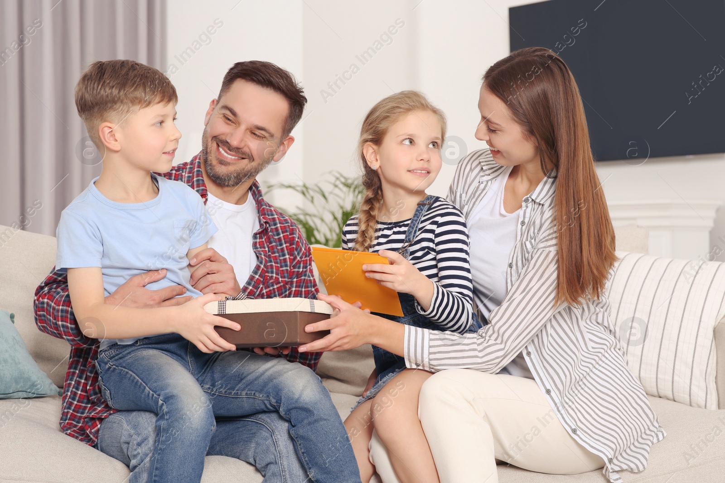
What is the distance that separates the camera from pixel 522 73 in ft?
4.11

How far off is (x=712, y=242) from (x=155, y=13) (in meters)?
3.49

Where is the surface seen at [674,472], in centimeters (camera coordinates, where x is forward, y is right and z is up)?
(118, 64, -47)

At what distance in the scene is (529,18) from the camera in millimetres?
3438

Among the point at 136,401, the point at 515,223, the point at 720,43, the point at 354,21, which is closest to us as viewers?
the point at 136,401

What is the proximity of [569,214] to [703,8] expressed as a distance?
2556 mm

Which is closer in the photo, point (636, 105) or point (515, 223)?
point (515, 223)

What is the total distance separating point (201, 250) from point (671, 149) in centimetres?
282

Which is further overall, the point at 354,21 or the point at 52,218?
the point at 354,21

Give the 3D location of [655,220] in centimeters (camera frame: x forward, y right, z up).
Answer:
(310, 156, 11)

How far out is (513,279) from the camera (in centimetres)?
130

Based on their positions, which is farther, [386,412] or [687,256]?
[687,256]

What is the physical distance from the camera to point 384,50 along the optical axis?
373 cm

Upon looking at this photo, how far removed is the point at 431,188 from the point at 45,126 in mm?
2156

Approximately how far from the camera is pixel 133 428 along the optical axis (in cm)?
112

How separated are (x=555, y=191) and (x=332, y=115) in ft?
9.19

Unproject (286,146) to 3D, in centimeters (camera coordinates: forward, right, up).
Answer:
(165, -22, 27)

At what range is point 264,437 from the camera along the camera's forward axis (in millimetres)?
1180

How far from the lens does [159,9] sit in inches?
142

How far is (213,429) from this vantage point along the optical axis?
3.56ft

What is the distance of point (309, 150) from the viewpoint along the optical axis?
3.98 metres

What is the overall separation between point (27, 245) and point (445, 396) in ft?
4.27

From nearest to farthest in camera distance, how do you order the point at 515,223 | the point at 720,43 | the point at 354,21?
the point at 515,223 < the point at 720,43 < the point at 354,21
